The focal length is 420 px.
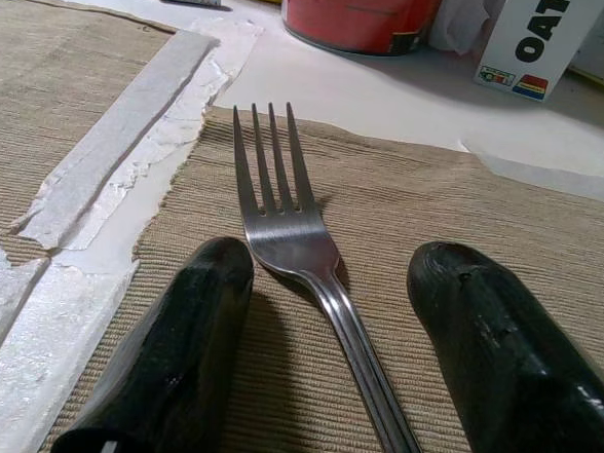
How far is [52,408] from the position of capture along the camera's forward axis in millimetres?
83

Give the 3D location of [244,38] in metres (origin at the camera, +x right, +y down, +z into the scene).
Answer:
(-0.038, -0.124, 0.271)

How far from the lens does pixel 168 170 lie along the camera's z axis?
0.15 m

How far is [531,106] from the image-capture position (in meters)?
0.25

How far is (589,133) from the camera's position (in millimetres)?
232

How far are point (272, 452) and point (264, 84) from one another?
7.26 inches

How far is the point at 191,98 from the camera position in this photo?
195 mm

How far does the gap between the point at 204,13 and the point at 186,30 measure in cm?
4.2

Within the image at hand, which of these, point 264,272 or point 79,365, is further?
point 264,272

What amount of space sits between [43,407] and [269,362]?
0.05 meters

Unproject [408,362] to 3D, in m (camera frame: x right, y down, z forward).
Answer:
(0.026, 0.034, 0.102)

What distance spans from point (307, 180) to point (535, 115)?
0.556ft

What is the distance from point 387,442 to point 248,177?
0.10m

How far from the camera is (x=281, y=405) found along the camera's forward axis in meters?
0.09

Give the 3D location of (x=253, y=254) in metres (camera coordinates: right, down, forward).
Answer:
(-0.015, 0.008, 0.122)

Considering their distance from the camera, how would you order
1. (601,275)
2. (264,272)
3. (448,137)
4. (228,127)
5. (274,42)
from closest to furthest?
(264,272), (601,275), (228,127), (448,137), (274,42)

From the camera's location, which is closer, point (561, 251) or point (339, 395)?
point (339, 395)

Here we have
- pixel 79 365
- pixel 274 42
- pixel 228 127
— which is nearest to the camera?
pixel 79 365

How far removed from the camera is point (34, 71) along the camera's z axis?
18.5 centimetres

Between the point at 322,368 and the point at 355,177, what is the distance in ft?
0.28

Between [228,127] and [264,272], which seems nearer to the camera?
[264,272]

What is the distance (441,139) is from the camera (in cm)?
20.1

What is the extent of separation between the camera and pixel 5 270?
0.351 ft
